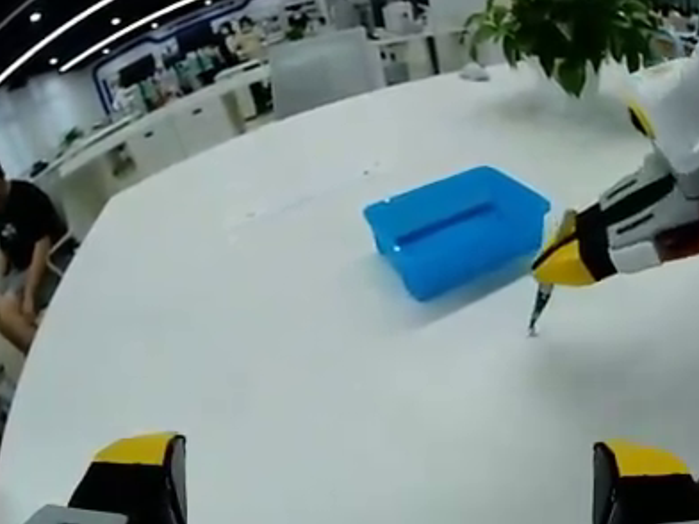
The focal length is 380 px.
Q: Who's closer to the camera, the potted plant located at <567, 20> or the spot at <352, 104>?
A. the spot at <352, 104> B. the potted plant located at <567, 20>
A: B
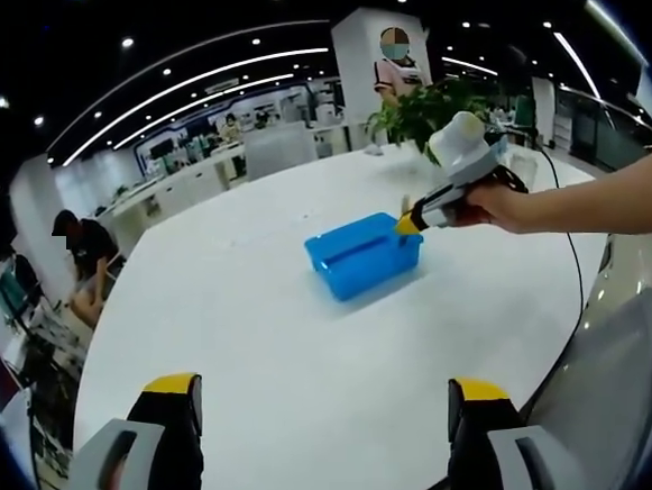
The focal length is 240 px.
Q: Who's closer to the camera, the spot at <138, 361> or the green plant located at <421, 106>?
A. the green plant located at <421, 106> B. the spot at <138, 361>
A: B
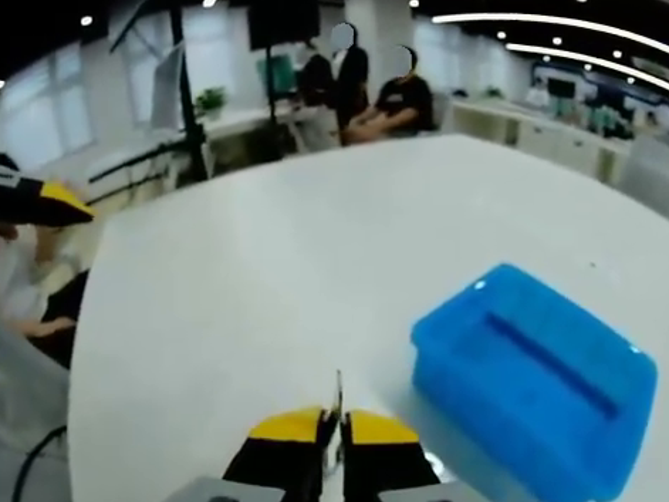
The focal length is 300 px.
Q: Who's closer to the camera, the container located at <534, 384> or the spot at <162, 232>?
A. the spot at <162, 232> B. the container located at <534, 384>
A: B
